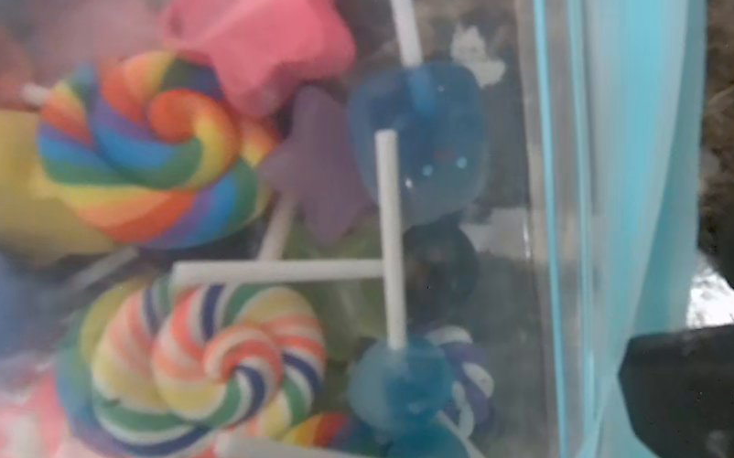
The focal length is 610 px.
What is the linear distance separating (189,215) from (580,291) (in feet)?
0.191

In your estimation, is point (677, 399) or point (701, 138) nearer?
point (677, 399)

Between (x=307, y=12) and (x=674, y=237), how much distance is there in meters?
0.066

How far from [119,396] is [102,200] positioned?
0.081ft

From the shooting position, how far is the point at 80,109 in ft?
0.307

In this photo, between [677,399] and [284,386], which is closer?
[677,399]

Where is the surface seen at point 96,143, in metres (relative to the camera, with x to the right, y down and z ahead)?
(-0.032, -0.011, 0.092)

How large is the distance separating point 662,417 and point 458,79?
2.11 inches

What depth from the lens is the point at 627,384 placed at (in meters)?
0.077

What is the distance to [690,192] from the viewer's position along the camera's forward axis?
93 mm

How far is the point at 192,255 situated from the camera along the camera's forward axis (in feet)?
0.309

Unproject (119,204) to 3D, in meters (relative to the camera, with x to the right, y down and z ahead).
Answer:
(-0.030, -0.003, 0.092)

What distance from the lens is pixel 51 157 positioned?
94mm

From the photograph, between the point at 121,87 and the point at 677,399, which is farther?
the point at 121,87

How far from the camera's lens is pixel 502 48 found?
0.093 meters

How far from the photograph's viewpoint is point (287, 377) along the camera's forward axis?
9.4 centimetres

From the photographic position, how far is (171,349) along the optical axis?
0.306 feet

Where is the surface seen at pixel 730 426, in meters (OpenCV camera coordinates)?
(0.040, 0.021, 0.062)

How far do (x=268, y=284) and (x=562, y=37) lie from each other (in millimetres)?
55

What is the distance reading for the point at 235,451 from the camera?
94mm
